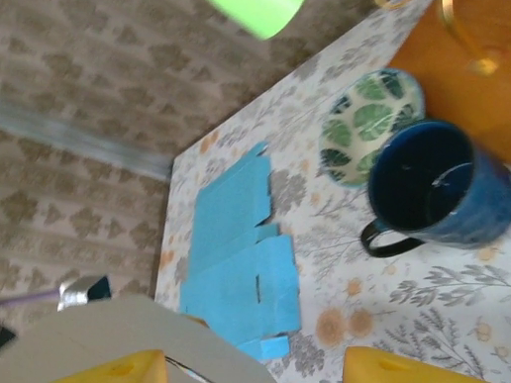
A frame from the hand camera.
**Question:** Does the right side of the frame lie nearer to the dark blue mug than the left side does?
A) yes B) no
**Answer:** A)

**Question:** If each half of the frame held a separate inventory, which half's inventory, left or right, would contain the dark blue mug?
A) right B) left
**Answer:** A)

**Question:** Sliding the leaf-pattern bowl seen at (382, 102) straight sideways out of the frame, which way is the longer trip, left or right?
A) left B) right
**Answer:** A)

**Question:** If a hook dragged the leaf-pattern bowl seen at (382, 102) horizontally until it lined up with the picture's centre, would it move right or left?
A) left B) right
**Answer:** A)

